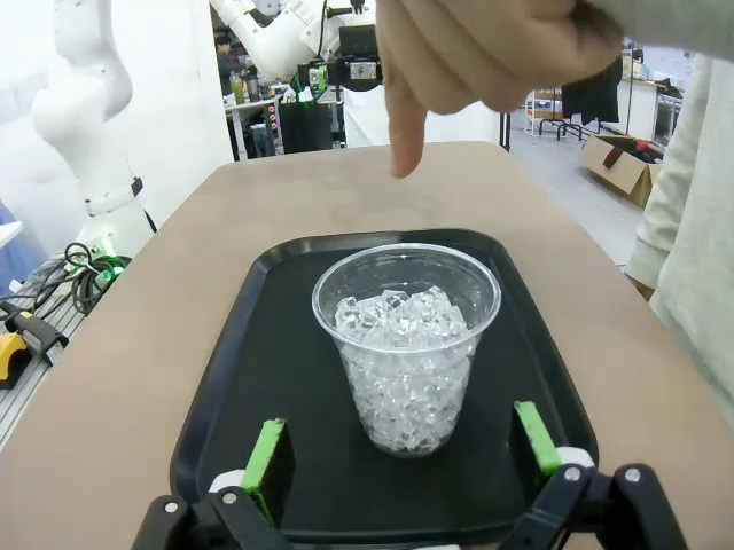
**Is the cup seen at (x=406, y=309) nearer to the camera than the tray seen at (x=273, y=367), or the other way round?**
the cup

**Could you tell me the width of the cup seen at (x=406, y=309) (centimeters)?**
roughly 8.4 centimeters

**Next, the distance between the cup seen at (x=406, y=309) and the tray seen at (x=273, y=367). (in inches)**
roughly 5.7 inches

